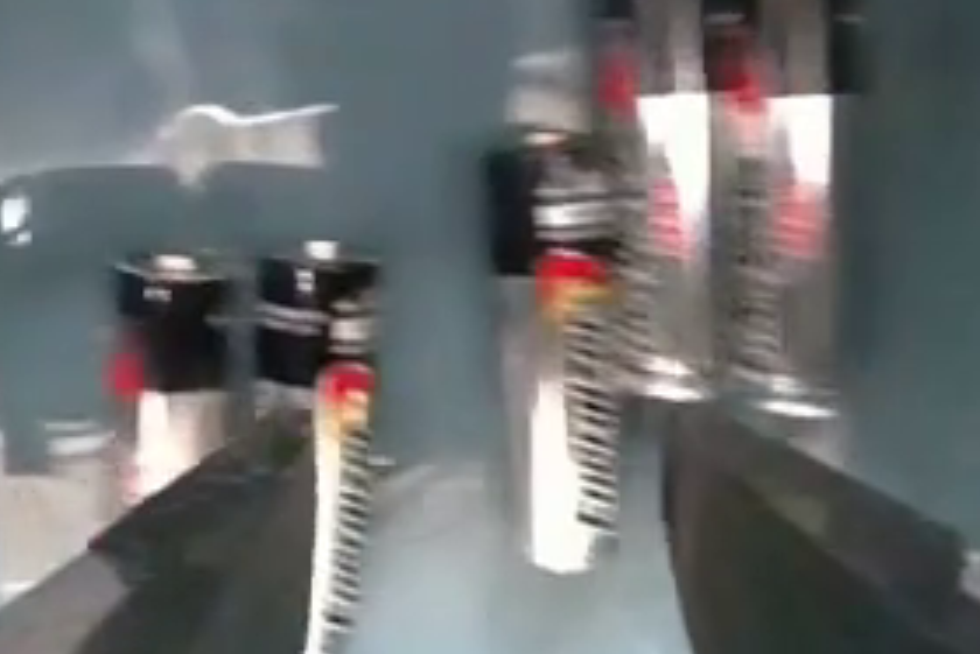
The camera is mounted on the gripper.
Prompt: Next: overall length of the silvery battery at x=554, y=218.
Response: It's about 5.3 cm long.

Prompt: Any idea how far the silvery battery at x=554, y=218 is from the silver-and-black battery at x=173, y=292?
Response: About 4.6 cm.

